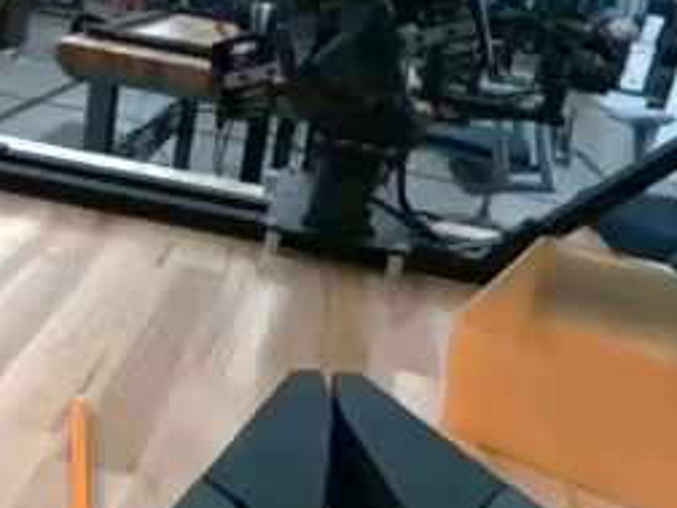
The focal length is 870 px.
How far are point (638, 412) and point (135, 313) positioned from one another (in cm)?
30.7

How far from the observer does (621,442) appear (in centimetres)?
46.9

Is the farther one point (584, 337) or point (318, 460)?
point (584, 337)

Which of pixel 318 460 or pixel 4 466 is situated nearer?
pixel 318 460

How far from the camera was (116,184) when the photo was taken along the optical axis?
2.671 feet

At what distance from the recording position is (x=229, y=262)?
0.691 meters

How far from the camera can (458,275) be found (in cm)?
77.5

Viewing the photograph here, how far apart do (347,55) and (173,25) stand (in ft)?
5.021

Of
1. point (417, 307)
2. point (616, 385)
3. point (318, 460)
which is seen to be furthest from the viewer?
point (417, 307)

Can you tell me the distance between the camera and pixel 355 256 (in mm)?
761

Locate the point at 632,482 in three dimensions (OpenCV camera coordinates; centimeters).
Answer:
(15.4, 12.1, 47.2)

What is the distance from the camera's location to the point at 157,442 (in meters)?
0.416

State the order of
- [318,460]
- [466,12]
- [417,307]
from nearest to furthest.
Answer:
1. [318,460]
2. [466,12]
3. [417,307]

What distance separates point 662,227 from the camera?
2.691m

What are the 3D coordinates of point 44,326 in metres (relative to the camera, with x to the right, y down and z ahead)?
(-0.173, 0.042, 0.496)

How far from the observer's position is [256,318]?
0.602 m

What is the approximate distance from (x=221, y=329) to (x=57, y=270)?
13.5 centimetres

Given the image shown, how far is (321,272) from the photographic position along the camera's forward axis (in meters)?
0.711

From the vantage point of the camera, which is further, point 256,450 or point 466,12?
point 466,12

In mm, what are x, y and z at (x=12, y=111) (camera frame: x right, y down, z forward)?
(-1304, -567, 3369)

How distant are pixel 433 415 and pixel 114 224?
332 millimetres

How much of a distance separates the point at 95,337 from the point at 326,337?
0.167 m

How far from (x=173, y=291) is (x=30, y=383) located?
0.180 meters
